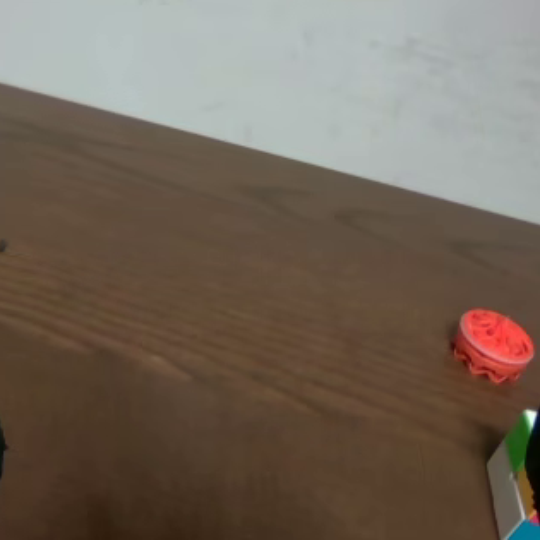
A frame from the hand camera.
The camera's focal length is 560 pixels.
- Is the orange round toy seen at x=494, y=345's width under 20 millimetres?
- no
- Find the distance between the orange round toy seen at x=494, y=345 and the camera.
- 375 millimetres
